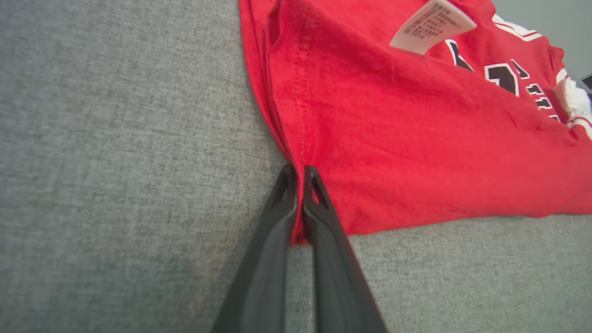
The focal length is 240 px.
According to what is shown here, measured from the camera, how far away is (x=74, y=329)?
0.06 meters

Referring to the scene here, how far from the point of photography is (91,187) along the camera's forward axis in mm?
71

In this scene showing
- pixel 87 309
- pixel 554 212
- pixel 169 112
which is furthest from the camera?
pixel 554 212

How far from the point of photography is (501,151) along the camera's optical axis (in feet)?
0.49

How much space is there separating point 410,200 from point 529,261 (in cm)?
10.1

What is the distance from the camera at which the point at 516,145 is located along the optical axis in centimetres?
15.6

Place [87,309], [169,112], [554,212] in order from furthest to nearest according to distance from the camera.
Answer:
1. [554,212]
2. [169,112]
3. [87,309]

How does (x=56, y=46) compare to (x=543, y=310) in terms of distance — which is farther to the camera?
(x=543, y=310)

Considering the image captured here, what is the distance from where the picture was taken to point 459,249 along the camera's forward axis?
4.74 inches

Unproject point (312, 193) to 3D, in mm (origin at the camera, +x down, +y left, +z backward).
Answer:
(9, -6, -86)

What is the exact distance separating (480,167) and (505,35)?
0.770 ft

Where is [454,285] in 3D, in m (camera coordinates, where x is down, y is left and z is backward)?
(0.057, -0.075, -0.113)

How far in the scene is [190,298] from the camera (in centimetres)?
7.4

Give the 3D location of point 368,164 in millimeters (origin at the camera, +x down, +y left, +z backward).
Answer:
(-1, -33, -110)

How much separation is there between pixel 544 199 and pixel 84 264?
0.788 ft

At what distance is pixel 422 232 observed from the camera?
115mm

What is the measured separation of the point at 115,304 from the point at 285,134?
77 mm

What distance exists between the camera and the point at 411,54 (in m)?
0.13

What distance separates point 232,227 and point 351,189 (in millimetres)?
52

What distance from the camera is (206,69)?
0.10m

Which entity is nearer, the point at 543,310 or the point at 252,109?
the point at 252,109

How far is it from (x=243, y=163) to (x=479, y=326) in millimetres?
137
